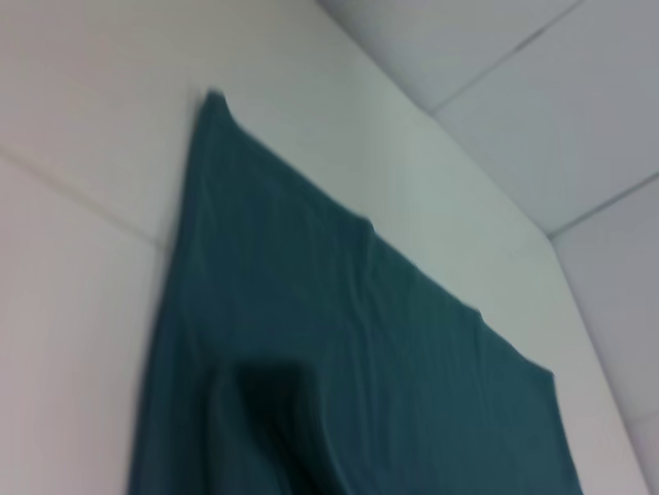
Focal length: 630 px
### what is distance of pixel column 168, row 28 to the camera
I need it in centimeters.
I'd estimate 49.0 cm.

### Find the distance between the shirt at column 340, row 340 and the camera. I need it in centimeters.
I'd estimate 44.1 cm.

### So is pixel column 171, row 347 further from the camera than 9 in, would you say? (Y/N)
Y

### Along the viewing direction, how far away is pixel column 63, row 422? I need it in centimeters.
Roughly 25.5 cm.

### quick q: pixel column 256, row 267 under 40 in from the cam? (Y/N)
Y

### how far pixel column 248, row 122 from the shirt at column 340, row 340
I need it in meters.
That's roughly 0.194 m.

